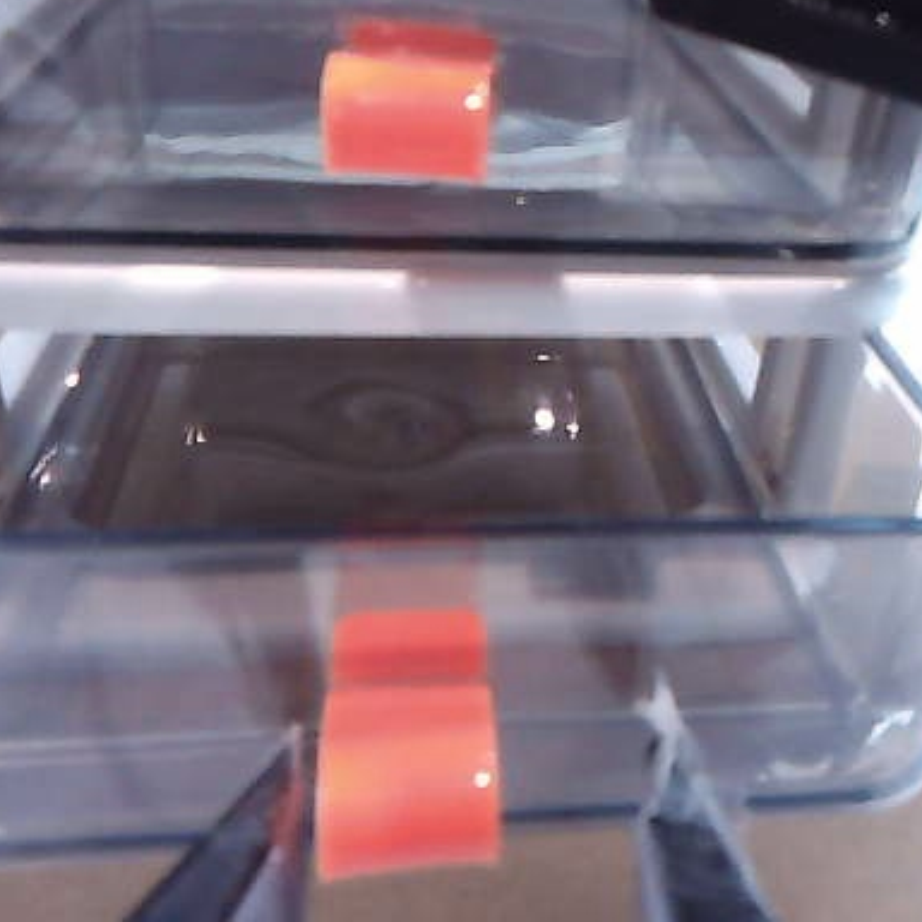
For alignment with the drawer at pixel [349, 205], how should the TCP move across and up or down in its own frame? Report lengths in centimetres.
1.4 centimetres left, 4.0 centimetres up
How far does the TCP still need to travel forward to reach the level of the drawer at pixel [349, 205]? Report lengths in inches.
1.4 inches
